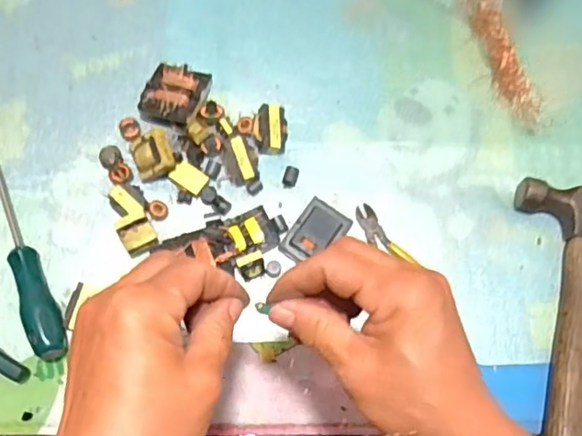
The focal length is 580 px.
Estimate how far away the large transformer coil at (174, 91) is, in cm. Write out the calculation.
Edge pixels: (185, 65), (163, 124)
Real size ~ 5.7 cm
Size in the image = sqrt((185 - 163)**2 + (124 - 65)**2) = 63 px
Depth = focal length * real size / size in the image = 580 * 5.7 / 63 = 52.5 cm
